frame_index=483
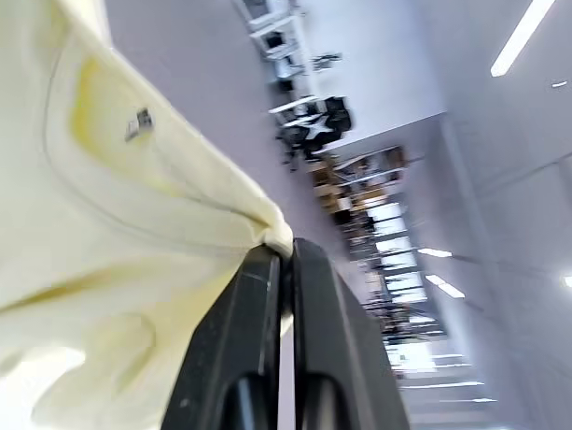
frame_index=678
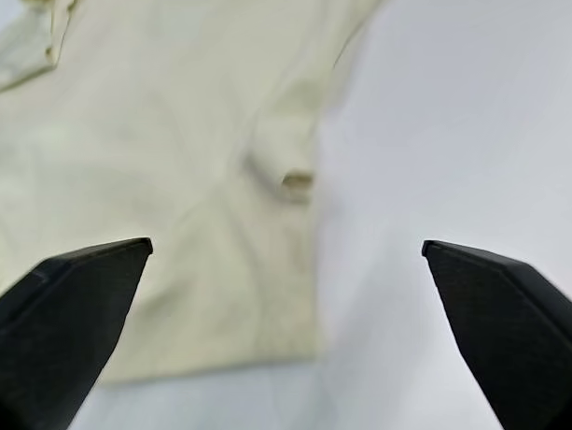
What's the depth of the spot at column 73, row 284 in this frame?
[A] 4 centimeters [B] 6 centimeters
[B]
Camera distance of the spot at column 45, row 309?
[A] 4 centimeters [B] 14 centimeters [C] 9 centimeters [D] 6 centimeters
[D]
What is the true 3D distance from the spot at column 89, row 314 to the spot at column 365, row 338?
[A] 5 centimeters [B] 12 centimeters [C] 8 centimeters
[B]
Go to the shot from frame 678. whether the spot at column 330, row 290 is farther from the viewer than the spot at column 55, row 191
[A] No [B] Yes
[A]
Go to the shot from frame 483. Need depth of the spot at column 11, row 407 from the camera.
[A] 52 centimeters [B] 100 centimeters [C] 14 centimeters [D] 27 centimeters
[C]
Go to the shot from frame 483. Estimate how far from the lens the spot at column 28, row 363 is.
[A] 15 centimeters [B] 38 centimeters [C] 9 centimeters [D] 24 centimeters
[A]
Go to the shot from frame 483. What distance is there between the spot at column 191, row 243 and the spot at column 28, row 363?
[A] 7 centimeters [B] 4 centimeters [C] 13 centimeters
[C]
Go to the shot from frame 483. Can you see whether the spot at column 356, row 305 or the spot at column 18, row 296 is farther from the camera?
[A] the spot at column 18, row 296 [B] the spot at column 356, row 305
[A]
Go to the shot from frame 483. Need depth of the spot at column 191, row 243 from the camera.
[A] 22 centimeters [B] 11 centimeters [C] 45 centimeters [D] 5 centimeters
[B]
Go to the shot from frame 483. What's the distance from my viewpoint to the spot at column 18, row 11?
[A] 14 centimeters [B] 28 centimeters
[A]
